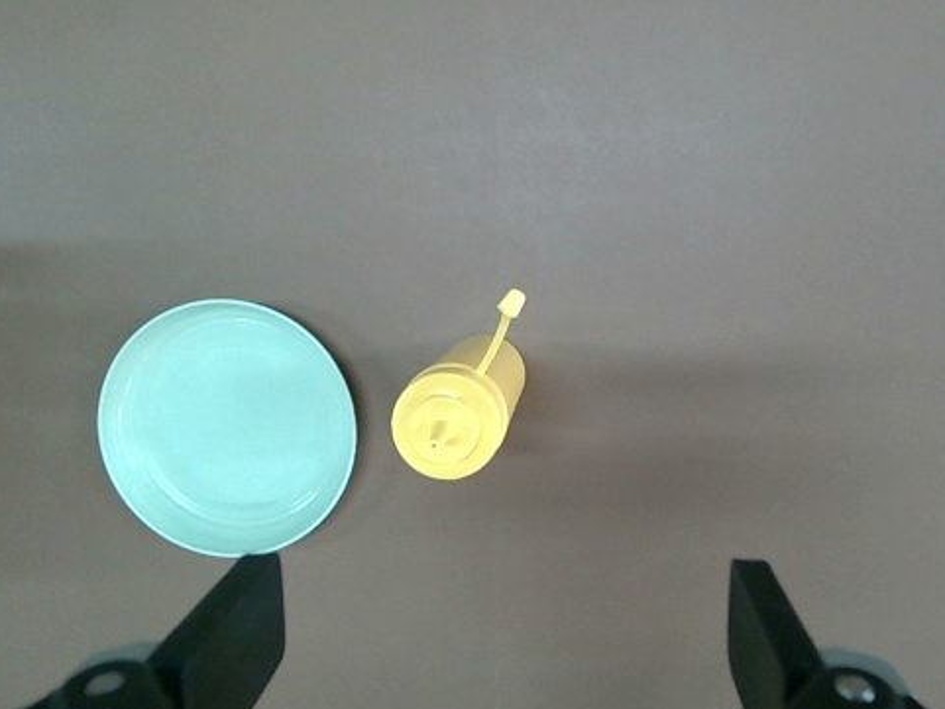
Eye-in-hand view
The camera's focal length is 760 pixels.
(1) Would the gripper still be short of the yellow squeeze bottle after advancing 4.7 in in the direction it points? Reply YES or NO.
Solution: YES
